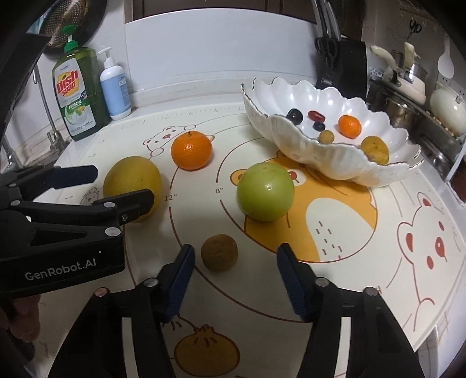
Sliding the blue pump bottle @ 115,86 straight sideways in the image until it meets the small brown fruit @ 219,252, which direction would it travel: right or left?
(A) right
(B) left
A
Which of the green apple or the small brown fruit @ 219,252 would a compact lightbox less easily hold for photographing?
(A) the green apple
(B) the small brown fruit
A
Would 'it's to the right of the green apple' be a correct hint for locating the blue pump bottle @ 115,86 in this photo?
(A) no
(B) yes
A
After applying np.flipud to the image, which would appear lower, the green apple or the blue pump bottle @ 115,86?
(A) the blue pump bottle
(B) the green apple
A
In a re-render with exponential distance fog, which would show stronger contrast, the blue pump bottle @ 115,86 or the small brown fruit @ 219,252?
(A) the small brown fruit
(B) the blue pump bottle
A
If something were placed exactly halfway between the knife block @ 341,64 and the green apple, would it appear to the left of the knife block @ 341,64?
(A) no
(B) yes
B
